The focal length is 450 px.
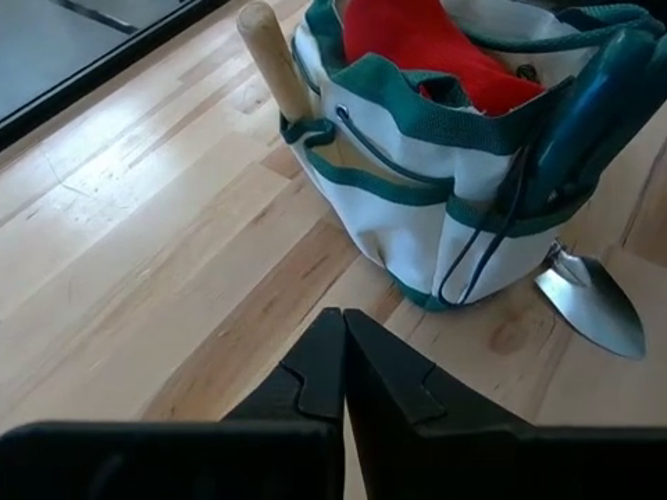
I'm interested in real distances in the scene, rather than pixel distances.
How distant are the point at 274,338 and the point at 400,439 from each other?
0.239m

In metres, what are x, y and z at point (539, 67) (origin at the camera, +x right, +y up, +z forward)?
(0.095, 0.085, 0.217)

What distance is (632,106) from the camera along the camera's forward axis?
164mm

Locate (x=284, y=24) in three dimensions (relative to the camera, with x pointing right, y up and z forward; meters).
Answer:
(-0.059, 0.268, 0.530)

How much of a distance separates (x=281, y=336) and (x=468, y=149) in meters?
0.169

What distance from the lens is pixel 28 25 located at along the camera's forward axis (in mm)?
2494

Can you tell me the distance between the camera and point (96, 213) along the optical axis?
0.366 meters

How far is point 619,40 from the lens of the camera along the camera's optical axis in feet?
0.509

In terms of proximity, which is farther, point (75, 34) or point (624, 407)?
point (75, 34)

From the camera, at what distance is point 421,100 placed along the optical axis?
184 millimetres

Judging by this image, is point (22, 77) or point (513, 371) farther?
point (22, 77)

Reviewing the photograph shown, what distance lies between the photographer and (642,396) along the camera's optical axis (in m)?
0.265

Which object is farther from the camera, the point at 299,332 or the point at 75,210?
the point at 75,210

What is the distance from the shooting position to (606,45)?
16.0 cm

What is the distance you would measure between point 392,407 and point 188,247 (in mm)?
301

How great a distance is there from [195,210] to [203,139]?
0.088 metres

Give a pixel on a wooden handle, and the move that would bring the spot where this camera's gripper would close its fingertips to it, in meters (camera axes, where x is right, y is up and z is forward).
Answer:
(270,59), offset (-0.029, 0.105, 0.089)

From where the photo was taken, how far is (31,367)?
286 mm
